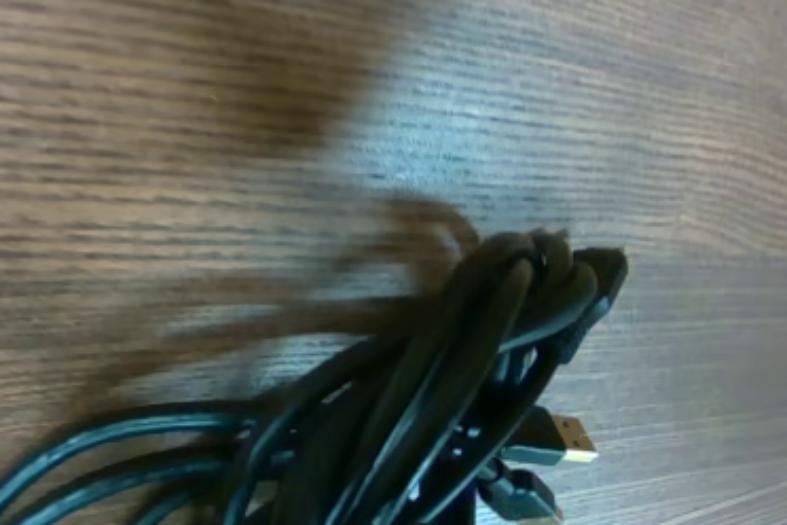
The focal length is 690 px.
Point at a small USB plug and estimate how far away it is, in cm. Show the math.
Location: (551, 441)
Opposite edges: (547, 411), (547, 464)
Size in the image = 464 - 411 = 53 px
True size ~ 1.3 cm
Depth = focal length * true size / size in the image = 690 * 1.3 / 53 = 16.9 cm
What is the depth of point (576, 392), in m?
0.223
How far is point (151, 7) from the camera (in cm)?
12.0
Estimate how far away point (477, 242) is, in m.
0.178
